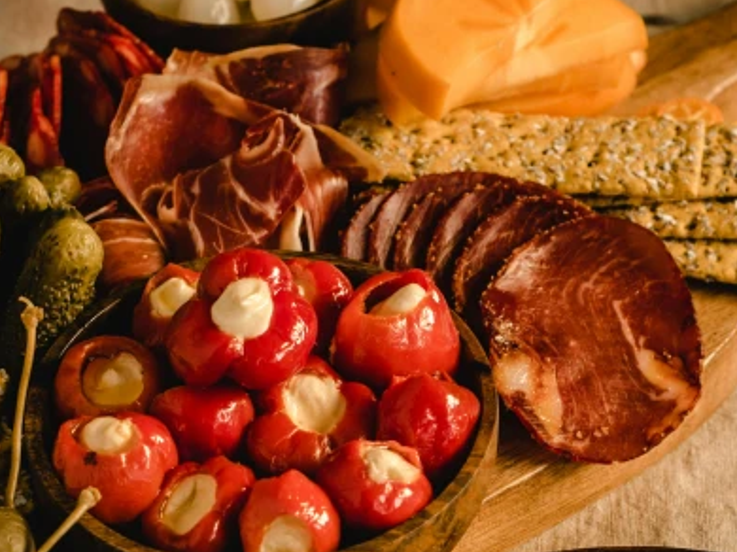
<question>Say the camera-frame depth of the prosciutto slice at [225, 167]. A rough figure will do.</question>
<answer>The prosciutto slice at [225, 167] appears at a camera distance of 72 cm.</answer>
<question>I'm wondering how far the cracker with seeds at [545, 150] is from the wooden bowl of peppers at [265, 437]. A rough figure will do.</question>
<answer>The wooden bowl of peppers at [265, 437] and the cracker with seeds at [545, 150] are 16 cm apart.</answer>
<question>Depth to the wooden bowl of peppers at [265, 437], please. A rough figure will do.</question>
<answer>Seen from the camera, the wooden bowl of peppers at [265, 437] lies at a depth of 62 cm.</answer>
